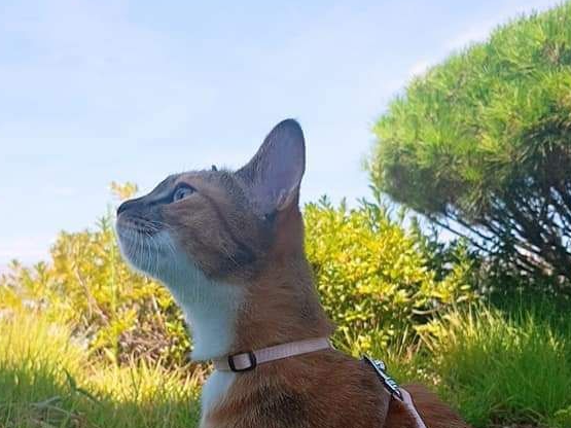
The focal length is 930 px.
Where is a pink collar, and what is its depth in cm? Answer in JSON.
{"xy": [270, 354], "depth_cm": 55.3}
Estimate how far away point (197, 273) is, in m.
0.60
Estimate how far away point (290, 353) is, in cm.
55.3
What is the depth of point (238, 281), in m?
0.59
